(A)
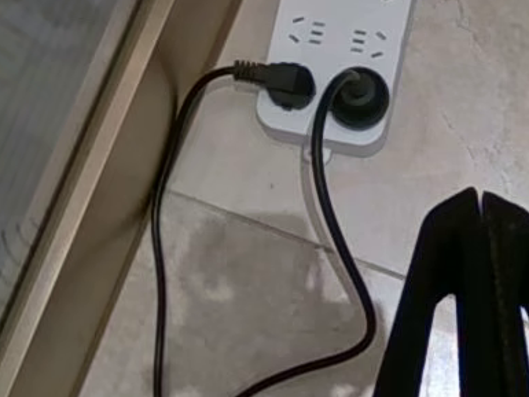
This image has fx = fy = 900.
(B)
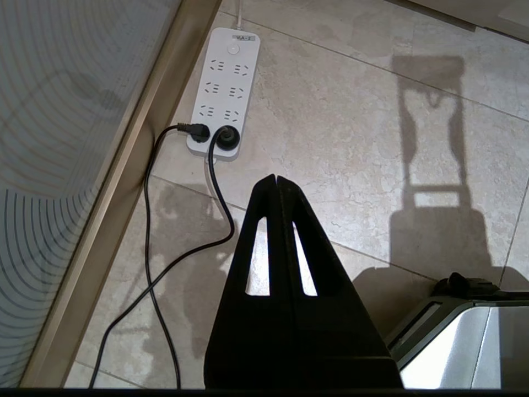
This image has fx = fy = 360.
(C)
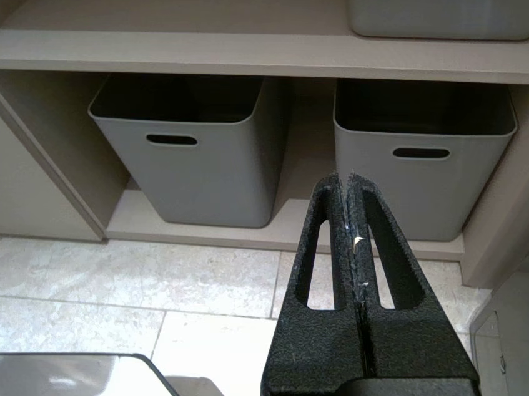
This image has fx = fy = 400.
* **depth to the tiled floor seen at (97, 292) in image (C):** 826 millimeters
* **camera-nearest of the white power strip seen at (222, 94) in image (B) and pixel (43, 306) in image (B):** pixel (43, 306) in image (B)
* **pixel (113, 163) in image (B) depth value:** 484 millimeters
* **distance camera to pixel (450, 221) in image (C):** 679 millimeters
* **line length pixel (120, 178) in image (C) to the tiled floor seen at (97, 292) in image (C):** 238 millimeters
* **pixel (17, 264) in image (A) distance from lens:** 504 millimeters
